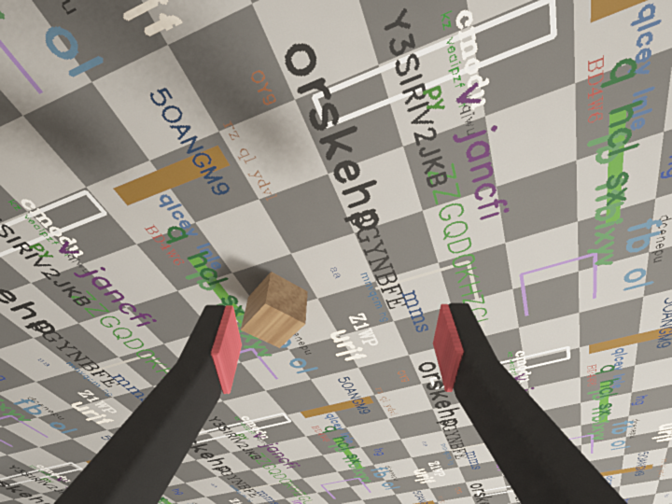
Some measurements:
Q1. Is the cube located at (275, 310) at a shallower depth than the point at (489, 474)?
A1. yes

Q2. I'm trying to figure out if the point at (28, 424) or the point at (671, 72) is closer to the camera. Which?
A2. the point at (671, 72)

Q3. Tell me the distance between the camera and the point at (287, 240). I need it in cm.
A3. 18.1 cm

